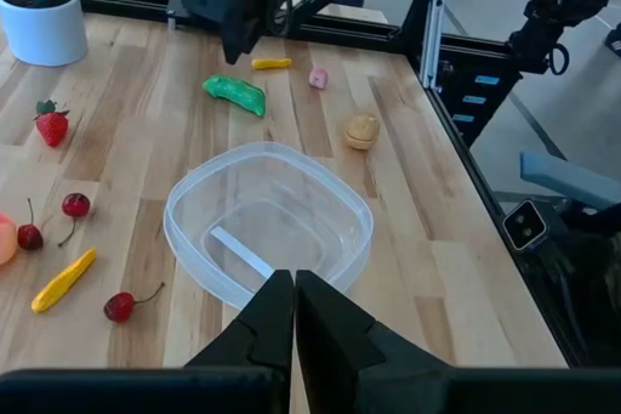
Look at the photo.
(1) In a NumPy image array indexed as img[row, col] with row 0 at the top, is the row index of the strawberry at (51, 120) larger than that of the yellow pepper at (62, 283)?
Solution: No.
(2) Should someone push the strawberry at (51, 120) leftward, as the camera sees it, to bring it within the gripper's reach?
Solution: No.
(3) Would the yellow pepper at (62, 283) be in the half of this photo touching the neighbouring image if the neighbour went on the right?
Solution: No.
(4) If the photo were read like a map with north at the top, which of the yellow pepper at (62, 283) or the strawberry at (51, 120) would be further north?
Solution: The strawberry.
